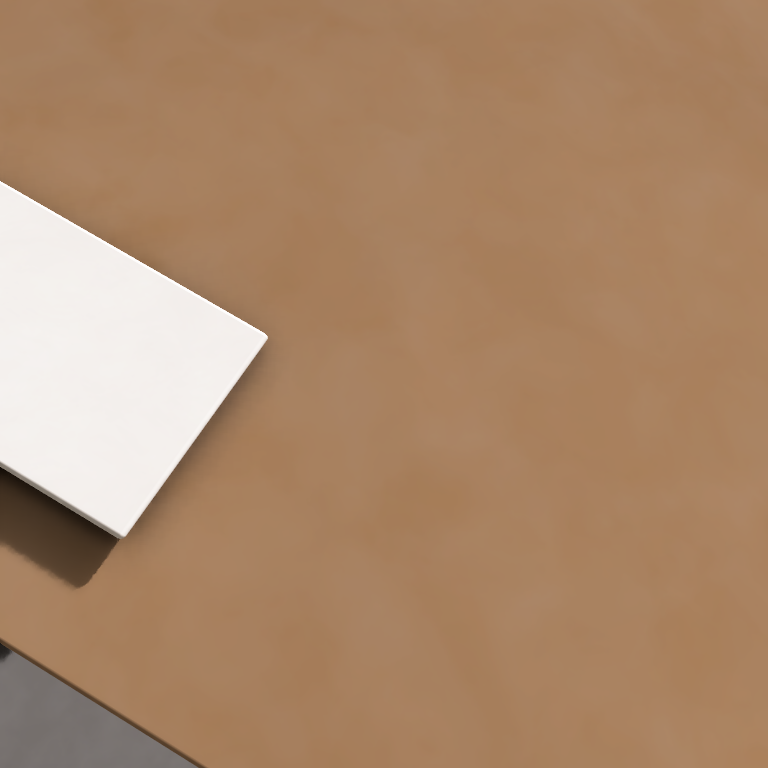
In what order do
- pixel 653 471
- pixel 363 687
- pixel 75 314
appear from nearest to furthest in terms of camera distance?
pixel 363 687
pixel 75 314
pixel 653 471

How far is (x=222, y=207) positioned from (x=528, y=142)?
164mm

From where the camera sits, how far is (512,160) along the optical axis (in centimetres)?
38.2

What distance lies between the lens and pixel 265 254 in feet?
1.111

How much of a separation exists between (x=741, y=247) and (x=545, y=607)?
0.716 feet

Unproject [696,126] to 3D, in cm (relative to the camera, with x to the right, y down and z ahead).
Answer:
(17.4, -14.3, 41.1)

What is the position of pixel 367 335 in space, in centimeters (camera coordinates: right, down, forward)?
(-0.7, -2.2, 33.0)

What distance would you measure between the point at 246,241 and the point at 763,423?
0.254m

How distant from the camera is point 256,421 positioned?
1.009ft

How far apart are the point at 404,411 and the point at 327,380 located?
1.41 inches

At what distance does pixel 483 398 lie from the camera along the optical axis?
32.7 centimetres

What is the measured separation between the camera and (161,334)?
11.94 inches

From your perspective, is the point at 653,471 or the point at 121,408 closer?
the point at 121,408

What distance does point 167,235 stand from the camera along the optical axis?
0.335 m

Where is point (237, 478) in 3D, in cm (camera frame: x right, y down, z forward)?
(-5.9, 3.8, 29.7)

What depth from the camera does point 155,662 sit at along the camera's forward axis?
10.51 inches

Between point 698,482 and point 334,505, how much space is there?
0.162 m

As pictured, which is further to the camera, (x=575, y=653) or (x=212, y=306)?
(x=212, y=306)

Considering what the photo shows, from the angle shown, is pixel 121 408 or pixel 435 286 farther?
pixel 435 286

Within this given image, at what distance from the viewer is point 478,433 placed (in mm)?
320

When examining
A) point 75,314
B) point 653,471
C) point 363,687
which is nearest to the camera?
point 363,687

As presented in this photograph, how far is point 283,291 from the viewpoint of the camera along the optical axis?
333 mm

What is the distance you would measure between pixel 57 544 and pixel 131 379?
68mm
